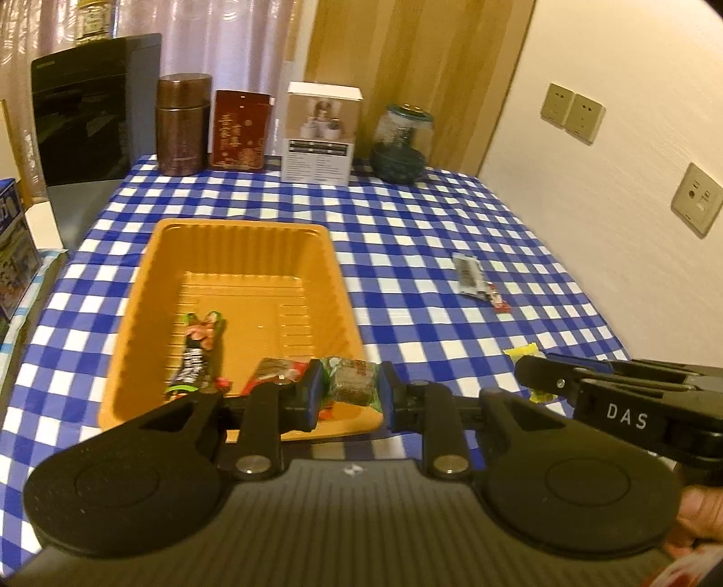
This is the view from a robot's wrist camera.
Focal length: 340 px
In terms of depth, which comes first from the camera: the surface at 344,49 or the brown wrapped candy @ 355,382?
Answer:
the brown wrapped candy @ 355,382
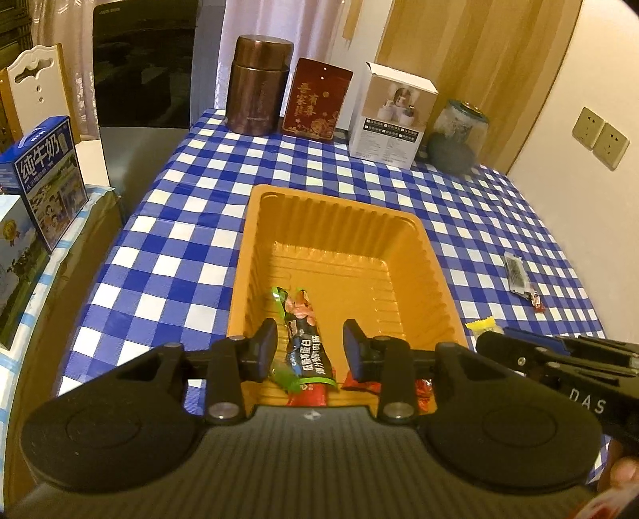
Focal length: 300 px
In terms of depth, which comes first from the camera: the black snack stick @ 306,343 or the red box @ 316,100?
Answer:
the black snack stick
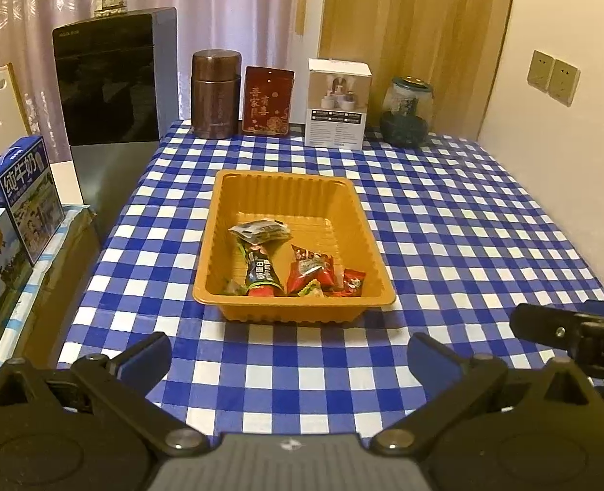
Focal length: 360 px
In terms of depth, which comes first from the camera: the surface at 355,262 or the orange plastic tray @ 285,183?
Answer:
the surface at 355,262
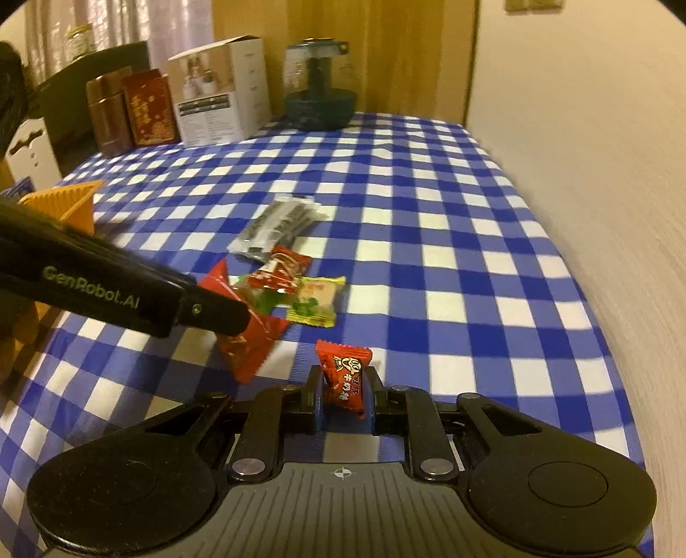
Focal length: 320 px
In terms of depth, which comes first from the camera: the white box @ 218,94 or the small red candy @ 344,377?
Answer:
the small red candy
